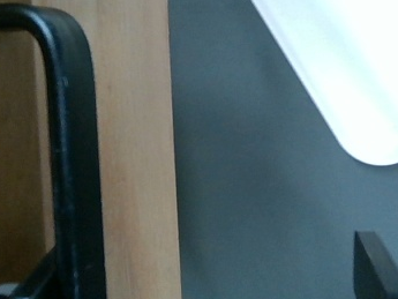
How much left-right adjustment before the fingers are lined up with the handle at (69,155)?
3.6 cm to the left, roughly.
